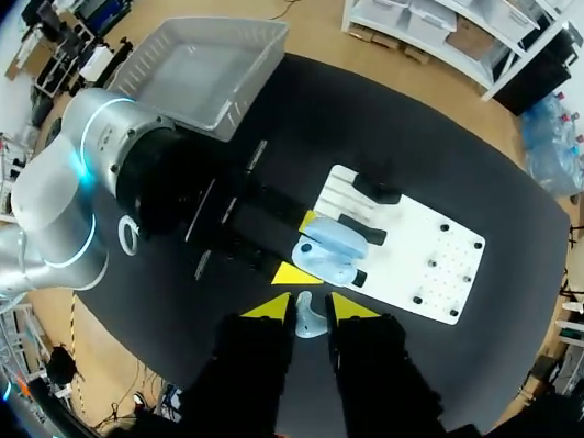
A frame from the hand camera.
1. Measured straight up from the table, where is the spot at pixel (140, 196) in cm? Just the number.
22.8
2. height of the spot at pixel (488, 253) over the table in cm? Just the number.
0.0
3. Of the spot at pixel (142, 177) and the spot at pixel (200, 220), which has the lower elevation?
spot at pixel (200, 220)
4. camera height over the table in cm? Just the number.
32.8
